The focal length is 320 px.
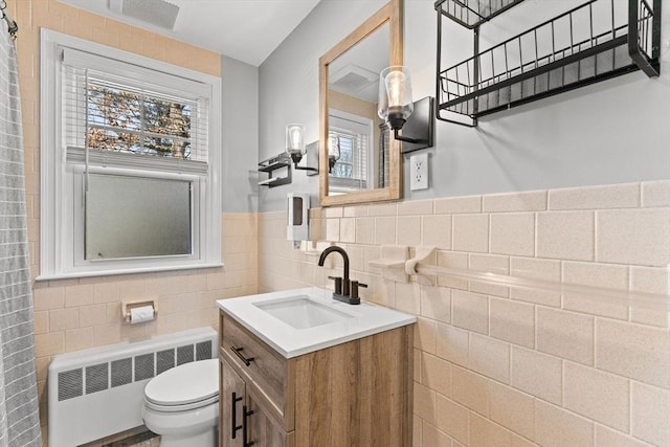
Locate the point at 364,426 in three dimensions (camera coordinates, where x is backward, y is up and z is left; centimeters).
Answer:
(-105, -67, -10)

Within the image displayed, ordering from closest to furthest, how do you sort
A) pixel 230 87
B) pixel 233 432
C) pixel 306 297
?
pixel 233 432, pixel 306 297, pixel 230 87

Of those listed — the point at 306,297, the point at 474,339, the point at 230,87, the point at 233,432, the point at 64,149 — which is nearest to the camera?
the point at 474,339

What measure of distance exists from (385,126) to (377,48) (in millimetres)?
370

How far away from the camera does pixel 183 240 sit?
224 cm

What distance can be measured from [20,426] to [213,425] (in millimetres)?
920

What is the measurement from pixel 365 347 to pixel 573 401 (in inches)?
21.8

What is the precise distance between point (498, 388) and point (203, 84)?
7.99ft

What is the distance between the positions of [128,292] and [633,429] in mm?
2342

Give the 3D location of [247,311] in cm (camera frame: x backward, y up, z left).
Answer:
(-129, -35, 35)

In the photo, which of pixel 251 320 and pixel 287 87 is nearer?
pixel 251 320

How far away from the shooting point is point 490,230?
3.18 ft

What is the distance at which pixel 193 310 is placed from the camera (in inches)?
86.9

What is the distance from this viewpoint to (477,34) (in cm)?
102

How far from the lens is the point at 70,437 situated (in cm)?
171

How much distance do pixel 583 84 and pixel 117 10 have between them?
2368 mm

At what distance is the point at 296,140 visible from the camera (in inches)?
70.3

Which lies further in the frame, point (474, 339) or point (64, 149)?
point (64, 149)

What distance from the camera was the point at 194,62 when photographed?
7.31ft

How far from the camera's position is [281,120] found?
2.16 meters

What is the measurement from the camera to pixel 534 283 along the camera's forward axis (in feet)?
2.64

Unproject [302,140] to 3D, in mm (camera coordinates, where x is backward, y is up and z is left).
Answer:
(-1795, 464, 185)

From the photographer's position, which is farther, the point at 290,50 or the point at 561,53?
the point at 290,50
